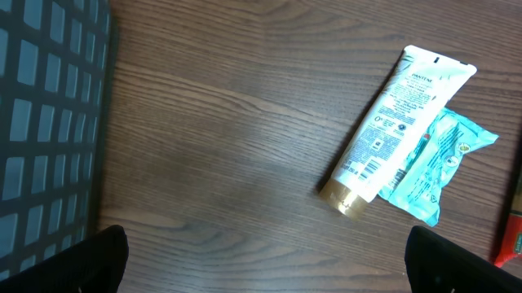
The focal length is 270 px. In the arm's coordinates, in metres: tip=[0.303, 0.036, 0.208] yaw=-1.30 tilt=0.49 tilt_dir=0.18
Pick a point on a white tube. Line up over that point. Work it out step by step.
White tube: pixel (430, 76)
Going straight down, the gripper lands at: (251, 181)
Error right in the image ~ 0.195 m
Error up in the image ~ 0.118 m
Image right, in the arm's axes = (cos(yaw), sin(yaw)) = (cos(-1.30), sin(-1.30)) = (0.267, -0.964)
Image up, in the arm's axes = (-sin(yaw), cos(yaw)) = (0.964, 0.267)
Move = error right * image right + error up * image up = 0.195 * (0.267, -0.964) + 0.118 * (0.964, 0.267) = (0.166, -0.156) m
New position = tip + move = (0.303, 0.036) + (0.166, -0.156) = (0.469, -0.120) m
Distance to move = sqrt(0.166**2 + (-0.156)**2) = 0.228 m
Lined up before the move (within 0.02 m)? 0.228 >= 0.02, so no
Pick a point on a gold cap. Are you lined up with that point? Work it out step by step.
Gold cap: pixel (336, 194)
Going straight down, the gripper lands at: (251, 181)
Error right in the image ~ 0.089 m
Error up in the image ~ -0.009 m
Image right, in the arm's axes = (cos(yaw), sin(yaw)) = (cos(-1.30), sin(-1.30)) = (0.267, -0.964)
Image up, in the arm's axes = (-sin(yaw), cos(yaw)) = (0.964, 0.267)
Move = error right * image right + error up * image up = 0.089 * (0.267, -0.964) + (-0.009) * (0.964, 0.267) = (0.015, -0.088) m
New position = tip + move = (0.303, 0.036) + (0.015, -0.088) = (0.318, -0.052) m
Distance to move = sqrt(0.015**2 + (-0.088)**2) = 0.089 m
Lined up (within 0.02 m)? 0.089 >= 0.02, so no
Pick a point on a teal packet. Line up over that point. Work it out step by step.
Teal packet: pixel (453, 137)
Going straight down, the gripper lands at: (251, 181)
Error right in the image ~ 0.216 m
Error up in the image ~ 0.052 m
Image right, in the arm's axes = (cos(yaw), sin(yaw)) = (cos(-1.30), sin(-1.30)) = (0.267, -0.964)
Image up, in the arm's axes = (-sin(yaw), cos(yaw)) = (0.964, 0.267)
Move = error right * image right + error up * image up = 0.216 * (0.267, -0.964) + 0.052 * (0.964, 0.267) = (0.108, -0.194) m
New position = tip + move = (0.303, 0.036) + (0.108, -0.194) = (0.411, -0.158) m
Distance to move = sqrt(0.108**2 + (-0.194)**2) = 0.222 m
Lined up before the move (within 0.02 m)? 0.222 >= 0.02, so no
